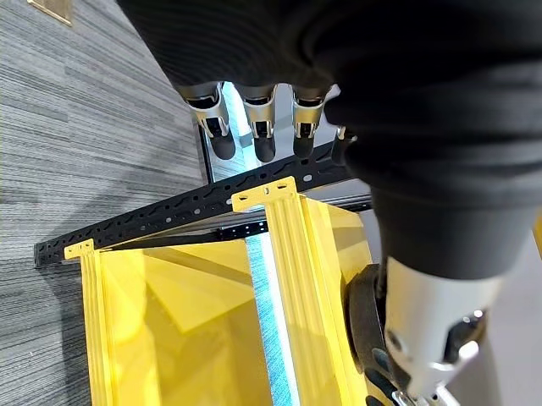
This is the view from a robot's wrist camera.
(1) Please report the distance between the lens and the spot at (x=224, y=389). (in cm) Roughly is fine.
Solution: I'd estimate 65 centimetres.
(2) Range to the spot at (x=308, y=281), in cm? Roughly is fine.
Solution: Its depth is about 29 centimetres.
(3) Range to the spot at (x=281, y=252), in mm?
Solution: Roughly 301 millimetres from the viewpoint.
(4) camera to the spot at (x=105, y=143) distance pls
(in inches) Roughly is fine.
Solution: Its depth is about 28 inches.
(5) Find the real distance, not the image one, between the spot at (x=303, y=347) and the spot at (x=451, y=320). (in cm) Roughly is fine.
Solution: About 24 centimetres, straight-line.
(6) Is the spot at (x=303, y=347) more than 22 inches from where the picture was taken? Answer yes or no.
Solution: No.
